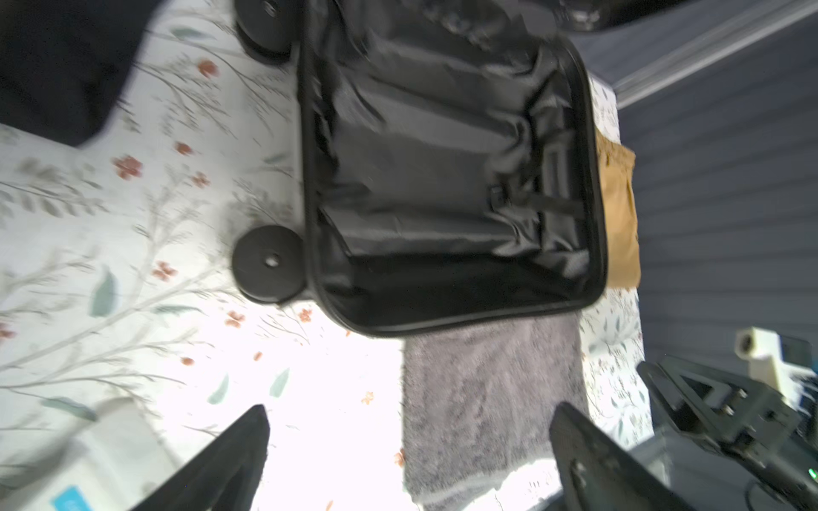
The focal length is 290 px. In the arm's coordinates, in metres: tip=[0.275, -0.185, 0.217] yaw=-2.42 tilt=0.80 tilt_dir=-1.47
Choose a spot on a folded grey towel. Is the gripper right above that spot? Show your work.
Folded grey towel: pixel (487, 384)
Spot straight below the gripper: (293, 346)
Gap right in the picture ≈ 0.221 m
Gap up in the picture ≈ -0.056 m
Picture right, in the arm's axes = (cos(yaw), sin(yaw)) = (cos(-2.42), sin(-2.42)) = (-0.751, -0.661)
Picture up, in the arm's axes = (-sin(yaw), cos(yaw)) = (0.661, -0.751)
Move = gap right × picture right + gap up × picture up = 0.221 × (-0.751, -0.661) + (-0.056) × (0.661, -0.751) = (-0.203, -0.104) m
Target = tip + move = (0.275, -0.185) + (-0.203, -0.104) = (0.072, -0.289) m
Length of the move = √((-0.203)² + (-0.104)²) = 0.228 m
Lined up (within 0.02 m)? 0.228 ≥ 0.02, so no
